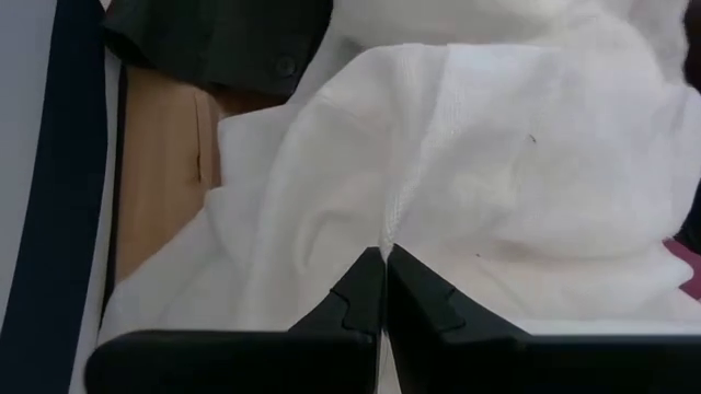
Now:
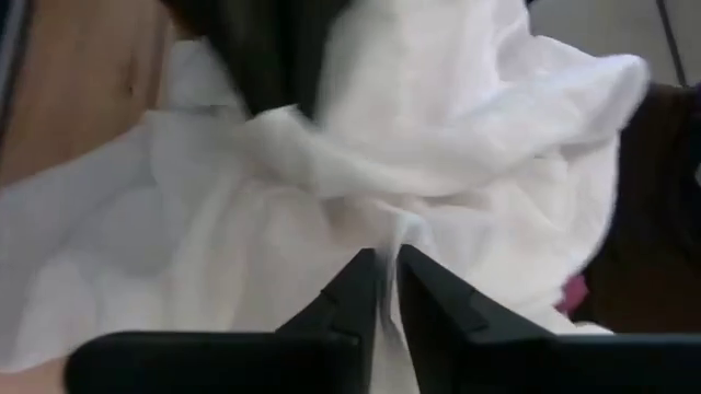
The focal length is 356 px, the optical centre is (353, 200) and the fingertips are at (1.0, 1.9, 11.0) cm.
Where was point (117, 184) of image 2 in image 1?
[199, 262]
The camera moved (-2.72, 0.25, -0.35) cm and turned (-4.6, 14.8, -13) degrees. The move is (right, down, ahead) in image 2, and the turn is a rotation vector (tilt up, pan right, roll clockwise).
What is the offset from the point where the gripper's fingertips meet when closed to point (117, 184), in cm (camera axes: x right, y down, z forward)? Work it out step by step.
Same point in image 1: (199, 262)
Lens distortion: small
With the camera's turn undone = (199, 262) rotated by (4.6, -14.8, 13) degrees = (66, 188)
Shift in x = 66 - 117 = -51 px
Pixels from centre = 66 - 353 = -287 px
Depth = (focal length · move right - pixels from centre · move ahead) / shift = (356 · (-2.72) - (-287) · (-0.35)) / (-51) = (-968.32 - 100.45) / (-51) = -1068.77 / (-51) = 21.0 cm
Right of the camera ≈ -14.1 cm
Down from the camera ≈ -1.0 cm
Offset = (right, down, depth) - fingertips = (-14.1, -1.0, 21.0) - (1.0, 1.9, 11.0) = (-15.1, -2.9, 10.0) cm
Is that point where the fingertips would close? no
